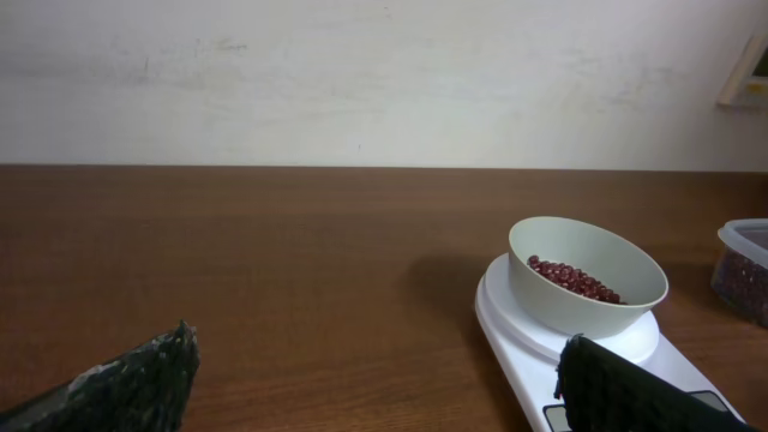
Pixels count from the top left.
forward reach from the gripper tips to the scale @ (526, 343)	6.1in.
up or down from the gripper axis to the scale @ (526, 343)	Down.
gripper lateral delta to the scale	Right by 4.3in.
